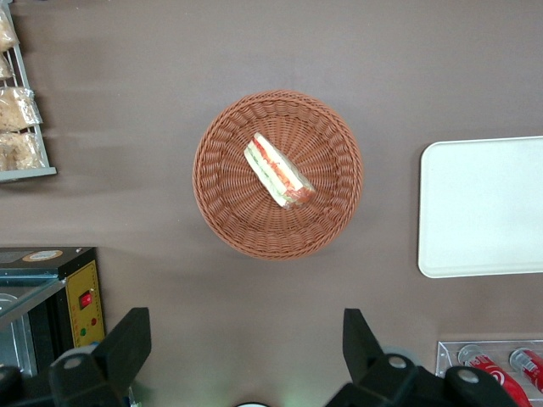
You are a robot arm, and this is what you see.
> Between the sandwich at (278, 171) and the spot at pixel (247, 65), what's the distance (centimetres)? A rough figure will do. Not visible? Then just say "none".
About 22 cm.
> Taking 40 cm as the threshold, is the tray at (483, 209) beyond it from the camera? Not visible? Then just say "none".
Yes.
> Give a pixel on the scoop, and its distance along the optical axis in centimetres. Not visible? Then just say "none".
none
